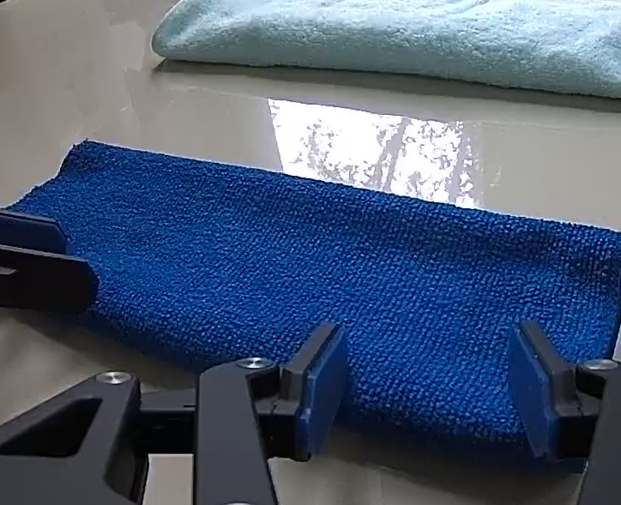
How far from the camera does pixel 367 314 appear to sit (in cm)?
19.5

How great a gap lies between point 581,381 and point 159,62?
0.38 metres

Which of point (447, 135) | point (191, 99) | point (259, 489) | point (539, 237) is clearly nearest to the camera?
point (259, 489)

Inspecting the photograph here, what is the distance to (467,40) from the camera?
303 millimetres

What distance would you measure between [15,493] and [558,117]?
0.907ft

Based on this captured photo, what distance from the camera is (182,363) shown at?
7.80 inches

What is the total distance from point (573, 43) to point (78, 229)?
0.25 meters

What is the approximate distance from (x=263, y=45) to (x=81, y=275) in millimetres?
208

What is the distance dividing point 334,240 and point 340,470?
0.08m

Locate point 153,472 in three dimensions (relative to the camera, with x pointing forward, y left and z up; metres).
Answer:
(0.181, 0.048, -0.066)

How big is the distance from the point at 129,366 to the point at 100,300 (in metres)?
0.03

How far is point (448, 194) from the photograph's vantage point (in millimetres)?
251

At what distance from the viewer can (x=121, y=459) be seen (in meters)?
0.08

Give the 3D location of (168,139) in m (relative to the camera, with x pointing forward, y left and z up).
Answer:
(0.330, 0.076, 0.058)

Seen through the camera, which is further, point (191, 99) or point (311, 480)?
point (191, 99)

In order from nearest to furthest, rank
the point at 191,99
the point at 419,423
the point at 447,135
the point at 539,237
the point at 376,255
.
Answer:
the point at 419,423 < the point at 539,237 < the point at 376,255 < the point at 447,135 < the point at 191,99

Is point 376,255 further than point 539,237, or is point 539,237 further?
point 376,255

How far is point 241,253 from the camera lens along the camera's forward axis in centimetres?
22.7

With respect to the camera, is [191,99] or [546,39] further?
[191,99]

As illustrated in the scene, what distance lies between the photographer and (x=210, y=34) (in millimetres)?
380

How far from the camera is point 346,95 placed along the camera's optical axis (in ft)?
1.08

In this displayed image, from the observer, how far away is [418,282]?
0.655ft

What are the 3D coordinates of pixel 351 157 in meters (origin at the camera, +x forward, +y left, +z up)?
(0.285, -0.018, 0.042)
